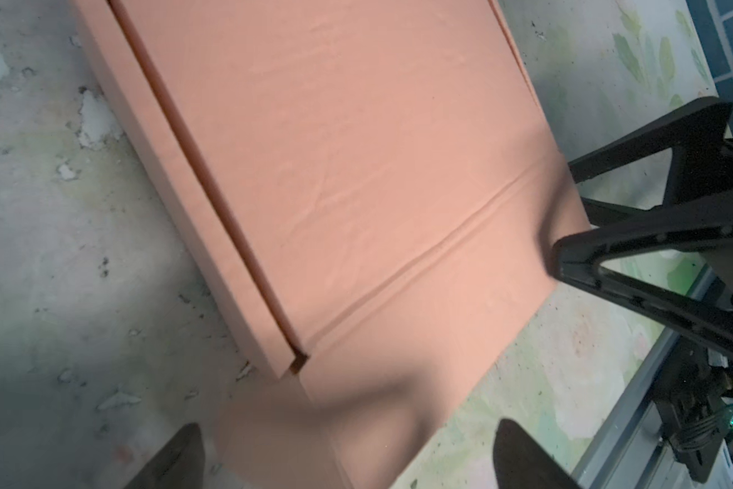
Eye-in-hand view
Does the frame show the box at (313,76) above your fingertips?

Yes.

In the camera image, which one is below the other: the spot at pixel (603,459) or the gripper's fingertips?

The spot at pixel (603,459) appears below the gripper's fingertips in the camera image.

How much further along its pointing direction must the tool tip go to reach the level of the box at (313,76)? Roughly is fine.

I'd say 0.05 meters.

